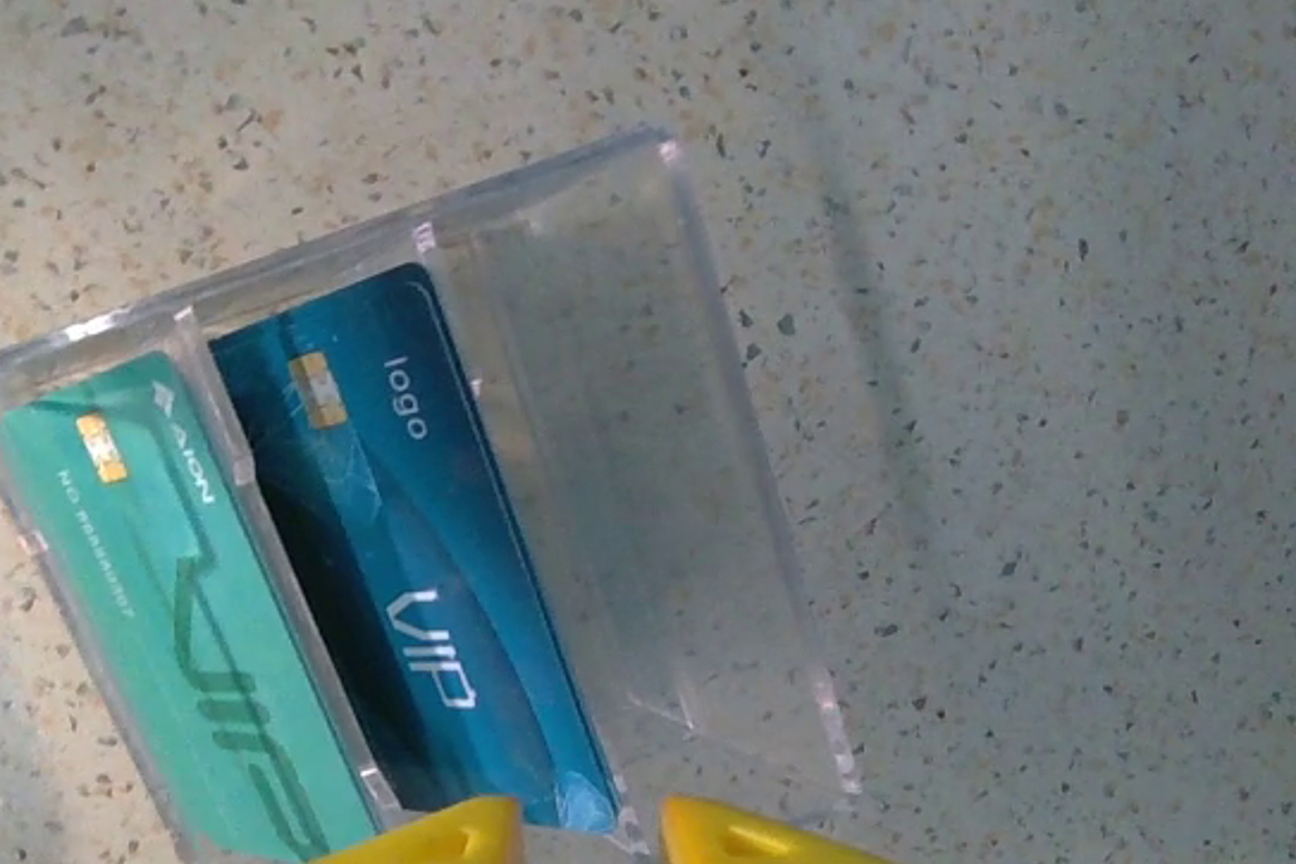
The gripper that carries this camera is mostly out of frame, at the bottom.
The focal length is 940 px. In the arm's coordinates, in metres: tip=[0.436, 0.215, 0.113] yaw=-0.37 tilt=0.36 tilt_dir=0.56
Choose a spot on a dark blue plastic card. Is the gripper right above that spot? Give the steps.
Dark blue plastic card: at (411, 583)
Going straight down, the gripper lands at: (521, 681)
Gap right in the picture ≈ -0.015 m
Gap up in the picture ≈ 0.014 m
Picture right, in the arm's axes = (cos(yaw), sin(yaw)) = (cos(-0.37), sin(-0.37)) = (0.932, -0.362)
Picture up, in the arm's axes = (-sin(yaw), cos(yaw)) = (0.362, 0.932)
Move = gap right · picture right + gap up · picture up = -0.015 · (0.932, -0.362) + 0.014 · (0.362, 0.932) = (-0.009, 0.018) m
Target = tip + move = (0.436, 0.215) + (-0.009, 0.018) = (0.427, 0.233) m
Distance to move = √((-0.009)² + 0.018²) = 0.02012 m
Lined up (within 0.02 m)? 0.02012 ≥ 0.02, so no
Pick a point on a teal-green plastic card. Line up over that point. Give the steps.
Teal-green plastic card: at (173, 605)
Going straight down, the gripper lands at: (521, 681)
Gap right in the picture ≈ -0.052 m
Gap up in the picture ≈ 0.008 m
Picture right, in the arm's axes = (cos(yaw), sin(yaw)) = (cos(-0.37), sin(-0.37)) = (0.932, -0.362)
Picture up, in the arm's axes = (-sin(yaw), cos(yaw)) = (0.362, 0.932)
Move = gap right · picture right + gap up · picture up = -0.052 · (0.932, -0.362) + 0.008 · (0.362, 0.932) = (-0.046, 0.026) m
Target = tip + move = (0.436, 0.215) + (-0.046, 0.026) = (0.390, 0.241) m
Distance to move = √((-0.046)² + 0.026²) = 0.053 m
Already lined up (within 0.02 m)? 0.053 ≥ 0.02, so no
